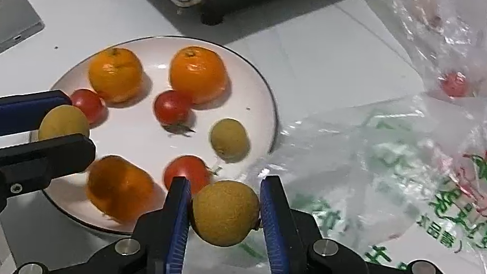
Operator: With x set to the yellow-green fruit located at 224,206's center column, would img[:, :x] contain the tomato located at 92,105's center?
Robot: Yes.
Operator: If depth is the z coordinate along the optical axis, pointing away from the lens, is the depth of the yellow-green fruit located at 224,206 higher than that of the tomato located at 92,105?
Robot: No.
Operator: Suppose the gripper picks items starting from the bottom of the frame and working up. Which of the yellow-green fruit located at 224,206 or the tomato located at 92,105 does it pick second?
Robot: The tomato.
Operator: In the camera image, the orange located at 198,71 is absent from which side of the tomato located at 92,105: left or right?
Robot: Left.
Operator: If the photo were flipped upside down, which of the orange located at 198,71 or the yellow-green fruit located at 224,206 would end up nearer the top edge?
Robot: The yellow-green fruit.
